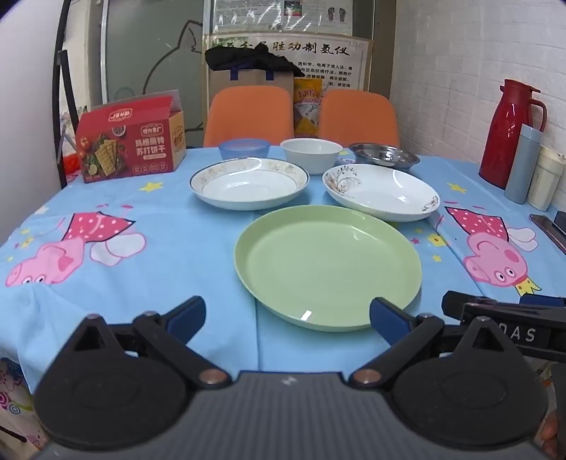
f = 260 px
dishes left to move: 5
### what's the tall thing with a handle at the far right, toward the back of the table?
a dark red jug

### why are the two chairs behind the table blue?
they're not, they're orange

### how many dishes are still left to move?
there are 5 dishes left to move.

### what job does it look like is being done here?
it looks like dishes are being handled or arranged on a table.

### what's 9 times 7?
63

### Tell me if the green plate at (327, 267) is beyond 0.5 m from the camera.
no

